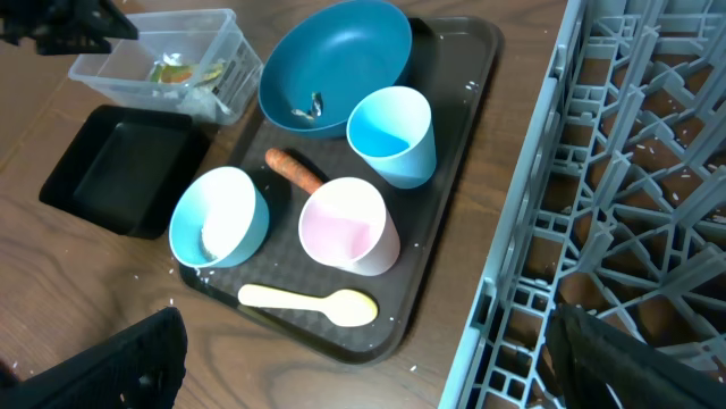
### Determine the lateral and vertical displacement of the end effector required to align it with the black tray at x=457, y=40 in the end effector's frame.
It's 4.5 in right and 2.6 in up in the gripper's frame.

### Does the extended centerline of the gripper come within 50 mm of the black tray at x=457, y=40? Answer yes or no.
No

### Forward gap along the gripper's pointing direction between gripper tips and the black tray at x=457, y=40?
Around 16.2 in forward.

